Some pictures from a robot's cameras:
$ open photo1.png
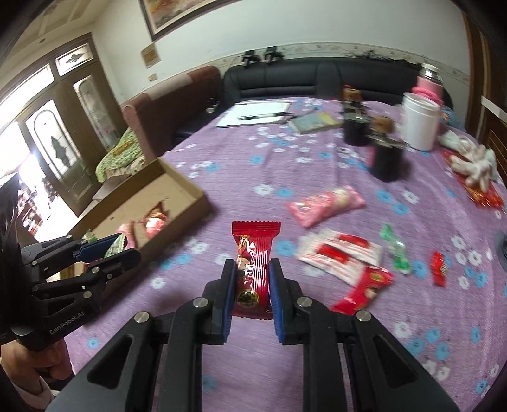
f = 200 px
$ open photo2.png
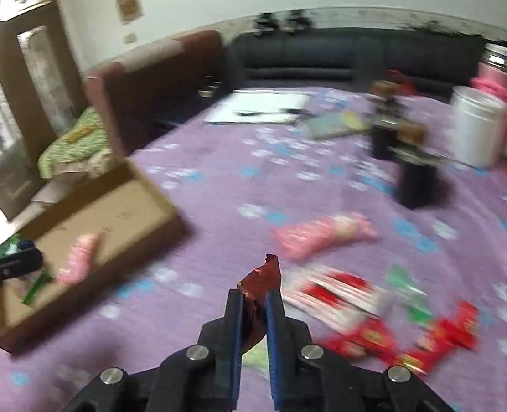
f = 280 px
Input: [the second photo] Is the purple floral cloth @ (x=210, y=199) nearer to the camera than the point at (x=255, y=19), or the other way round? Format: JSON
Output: {"estimate": "purple floral cloth @ (x=210, y=199)"}
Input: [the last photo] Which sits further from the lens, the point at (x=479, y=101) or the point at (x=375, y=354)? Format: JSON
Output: {"estimate": "point at (x=479, y=101)"}
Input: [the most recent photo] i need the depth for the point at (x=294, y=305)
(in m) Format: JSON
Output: {"estimate_m": 0.231}
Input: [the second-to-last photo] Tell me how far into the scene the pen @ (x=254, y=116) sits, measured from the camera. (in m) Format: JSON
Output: {"estimate_m": 0.508}
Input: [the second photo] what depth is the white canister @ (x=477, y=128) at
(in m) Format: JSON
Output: {"estimate_m": 0.295}
